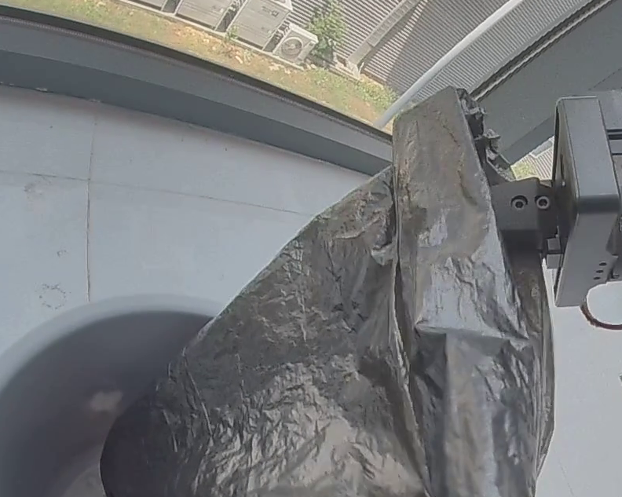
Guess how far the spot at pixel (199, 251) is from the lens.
About 0.542 m.
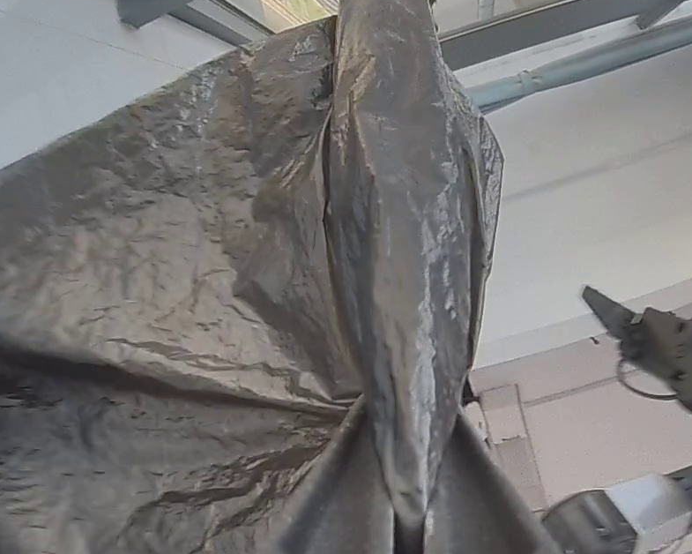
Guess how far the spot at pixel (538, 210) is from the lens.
About 2.874 m.
